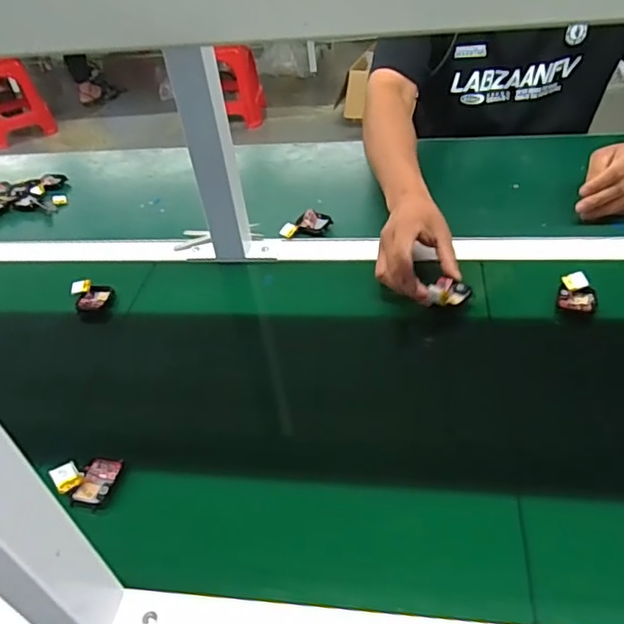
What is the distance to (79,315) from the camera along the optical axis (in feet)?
2.156

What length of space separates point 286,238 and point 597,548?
0.481 metres

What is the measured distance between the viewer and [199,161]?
614mm

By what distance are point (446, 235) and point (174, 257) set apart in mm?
343

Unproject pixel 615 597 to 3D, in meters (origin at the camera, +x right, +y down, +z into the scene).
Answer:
(0.208, 0.196, 0.377)

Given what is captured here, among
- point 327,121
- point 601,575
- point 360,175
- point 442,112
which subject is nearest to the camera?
point 601,575

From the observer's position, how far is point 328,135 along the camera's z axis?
263.9 cm

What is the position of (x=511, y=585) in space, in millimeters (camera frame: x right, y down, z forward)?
(155, 213, 430)

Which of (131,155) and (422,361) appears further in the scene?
(131,155)

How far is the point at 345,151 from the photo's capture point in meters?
0.899

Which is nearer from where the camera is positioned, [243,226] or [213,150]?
[213,150]

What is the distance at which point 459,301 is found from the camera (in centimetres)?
58.2

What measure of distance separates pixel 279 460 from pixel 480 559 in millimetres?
376

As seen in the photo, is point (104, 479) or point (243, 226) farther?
point (243, 226)

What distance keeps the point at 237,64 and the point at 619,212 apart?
7.702 ft

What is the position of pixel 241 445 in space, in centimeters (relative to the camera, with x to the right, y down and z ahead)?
(-9.8, 18.7, 77.5)

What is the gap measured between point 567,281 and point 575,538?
27.9 centimetres

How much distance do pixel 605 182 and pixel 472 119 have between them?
1.095 feet

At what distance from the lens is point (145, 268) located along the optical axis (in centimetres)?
70.3

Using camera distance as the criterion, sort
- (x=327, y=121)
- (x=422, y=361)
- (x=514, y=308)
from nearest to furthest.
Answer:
(x=514, y=308), (x=422, y=361), (x=327, y=121)

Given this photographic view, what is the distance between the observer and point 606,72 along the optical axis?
892 millimetres

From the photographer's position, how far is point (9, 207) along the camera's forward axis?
0.866 meters

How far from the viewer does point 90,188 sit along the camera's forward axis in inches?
34.70
